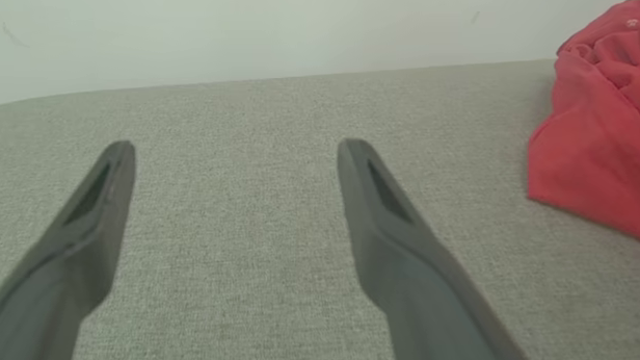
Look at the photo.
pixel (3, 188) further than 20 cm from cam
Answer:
Yes.
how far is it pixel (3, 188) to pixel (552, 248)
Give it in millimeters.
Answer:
Approx. 345 mm.
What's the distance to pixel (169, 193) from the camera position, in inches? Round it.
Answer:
Approx. 13 in.
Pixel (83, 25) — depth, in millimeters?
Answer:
Approx. 583 mm.
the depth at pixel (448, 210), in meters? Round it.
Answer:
Approx. 0.30 m.
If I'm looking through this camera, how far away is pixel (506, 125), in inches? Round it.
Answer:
Approx. 15 in.
